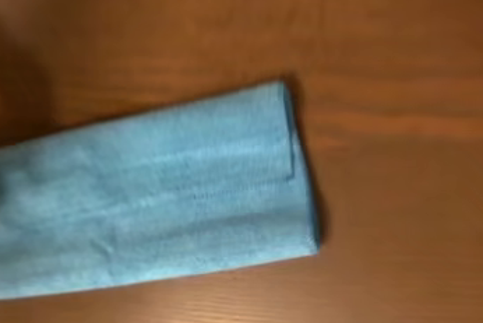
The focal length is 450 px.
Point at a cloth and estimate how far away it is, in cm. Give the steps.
Pixel: (161, 195)
Opposite edges: (112, 121), (141, 280)
Apparent size = √((141 − 112)² + (280 − 121)²) = 162 px
Real size ≈ 12.4 cm
Depth = focal length × real size ÷ apparent size = 450 × 12.4 ÷ 162 = 34.4 cm
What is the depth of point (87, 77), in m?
0.368
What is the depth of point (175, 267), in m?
0.341
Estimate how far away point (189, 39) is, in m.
0.350
